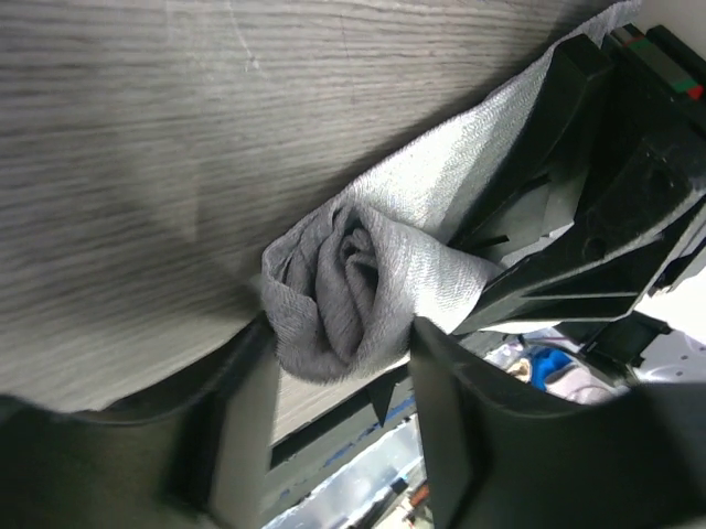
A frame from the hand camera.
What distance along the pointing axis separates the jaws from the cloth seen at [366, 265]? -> That'd be 8 mm.
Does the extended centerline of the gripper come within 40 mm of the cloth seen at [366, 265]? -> Yep.
